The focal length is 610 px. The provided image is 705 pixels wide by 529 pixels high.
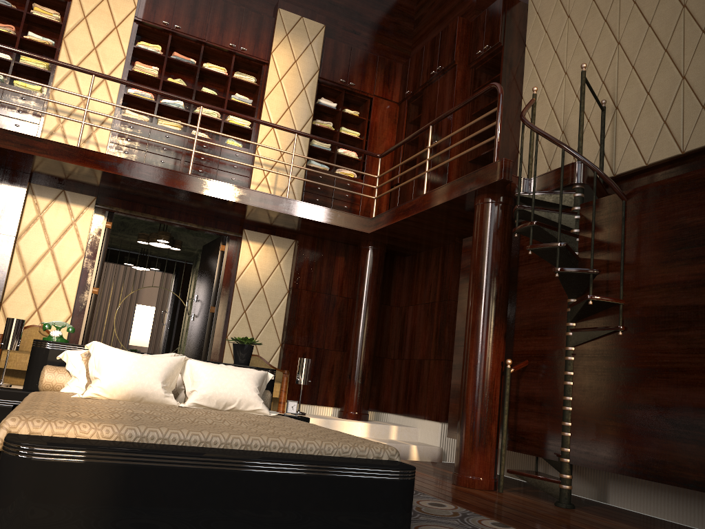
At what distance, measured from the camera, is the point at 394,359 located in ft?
23.2

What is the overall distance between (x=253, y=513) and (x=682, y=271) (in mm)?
2810

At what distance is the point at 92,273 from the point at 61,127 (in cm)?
145

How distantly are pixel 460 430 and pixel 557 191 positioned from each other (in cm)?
189

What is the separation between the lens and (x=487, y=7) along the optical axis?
23.1ft

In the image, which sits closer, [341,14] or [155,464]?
[155,464]

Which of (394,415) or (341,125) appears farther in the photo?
(341,125)

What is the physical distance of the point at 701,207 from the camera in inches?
137

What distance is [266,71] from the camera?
7072mm

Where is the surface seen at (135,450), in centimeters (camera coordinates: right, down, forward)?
(-66, 57, 187)

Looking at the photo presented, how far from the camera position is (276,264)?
6710 millimetres

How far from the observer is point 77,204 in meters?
5.94

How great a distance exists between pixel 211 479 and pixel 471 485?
9.40 feet

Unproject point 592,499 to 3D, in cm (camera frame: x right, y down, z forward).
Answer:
(177, 174, 451)

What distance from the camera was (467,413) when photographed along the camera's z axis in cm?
448

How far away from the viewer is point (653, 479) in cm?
343

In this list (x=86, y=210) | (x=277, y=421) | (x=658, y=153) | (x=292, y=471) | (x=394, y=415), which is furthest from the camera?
(x=394, y=415)

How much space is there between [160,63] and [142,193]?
1796mm

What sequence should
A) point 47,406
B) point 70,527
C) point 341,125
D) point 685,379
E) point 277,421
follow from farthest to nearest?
point 341,125 > point 685,379 > point 277,421 > point 47,406 > point 70,527

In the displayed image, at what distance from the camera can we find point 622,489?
14.0 ft

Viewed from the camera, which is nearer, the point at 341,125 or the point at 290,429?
the point at 290,429

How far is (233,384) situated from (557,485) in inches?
88.7

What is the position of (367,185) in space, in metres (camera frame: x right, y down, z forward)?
(0.17, -0.84, 6.53)
